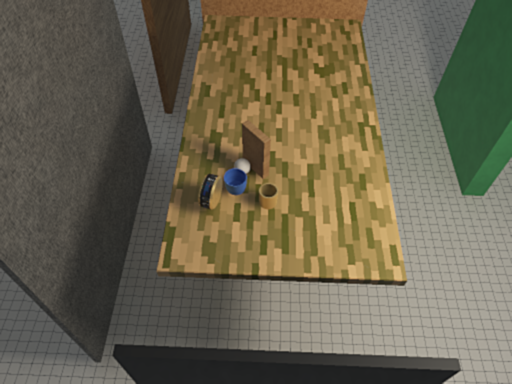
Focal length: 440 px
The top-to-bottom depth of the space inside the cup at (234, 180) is 43 mm.
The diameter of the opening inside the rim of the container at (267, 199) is 41 mm.
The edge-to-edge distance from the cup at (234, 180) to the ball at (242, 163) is 9 mm.
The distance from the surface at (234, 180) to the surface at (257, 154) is 98 mm.
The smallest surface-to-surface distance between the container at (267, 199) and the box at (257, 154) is 51 mm.
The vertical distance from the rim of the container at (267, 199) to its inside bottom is 46 mm.
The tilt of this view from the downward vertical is 36°.
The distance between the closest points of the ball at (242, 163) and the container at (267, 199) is 75 mm.
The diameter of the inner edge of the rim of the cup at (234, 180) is 55 mm.
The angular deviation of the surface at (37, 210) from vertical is 0°.
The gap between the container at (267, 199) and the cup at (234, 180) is 41 mm.
